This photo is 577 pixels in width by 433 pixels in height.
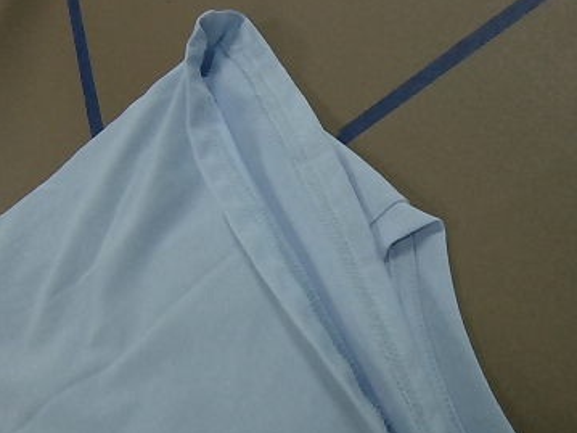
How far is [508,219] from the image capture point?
27.8 cm

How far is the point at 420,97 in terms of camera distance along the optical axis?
331mm

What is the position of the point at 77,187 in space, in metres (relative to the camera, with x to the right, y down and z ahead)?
(-0.123, -0.016, 0.452)

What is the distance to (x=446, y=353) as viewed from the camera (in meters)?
0.269

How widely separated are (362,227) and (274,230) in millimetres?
46

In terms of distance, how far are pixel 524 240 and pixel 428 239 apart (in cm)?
4.1

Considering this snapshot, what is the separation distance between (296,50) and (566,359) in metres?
0.223

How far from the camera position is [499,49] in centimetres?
31.6

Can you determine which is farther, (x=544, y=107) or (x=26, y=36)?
(x=26, y=36)

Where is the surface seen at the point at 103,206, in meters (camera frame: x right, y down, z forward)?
(-0.102, -0.005, 0.427)

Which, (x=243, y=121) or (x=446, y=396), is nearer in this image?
(x=446, y=396)

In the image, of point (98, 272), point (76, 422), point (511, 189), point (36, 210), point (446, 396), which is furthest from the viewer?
point (36, 210)

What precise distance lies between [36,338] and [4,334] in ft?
0.094

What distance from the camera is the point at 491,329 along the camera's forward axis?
263mm

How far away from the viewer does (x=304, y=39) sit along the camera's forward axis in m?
0.395

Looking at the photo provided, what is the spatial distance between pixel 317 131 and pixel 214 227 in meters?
0.070

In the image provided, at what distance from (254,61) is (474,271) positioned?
0.181m

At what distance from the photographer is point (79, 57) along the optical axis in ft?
1.714

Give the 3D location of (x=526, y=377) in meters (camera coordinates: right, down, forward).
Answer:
(0.082, 0.055, 0.248)

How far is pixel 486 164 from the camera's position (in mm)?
295

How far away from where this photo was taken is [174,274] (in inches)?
14.68

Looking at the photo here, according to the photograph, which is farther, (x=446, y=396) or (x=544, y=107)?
(x=544, y=107)

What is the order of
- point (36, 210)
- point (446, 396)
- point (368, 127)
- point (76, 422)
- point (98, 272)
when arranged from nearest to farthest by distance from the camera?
point (446, 396)
point (368, 127)
point (76, 422)
point (98, 272)
point (36, 210)
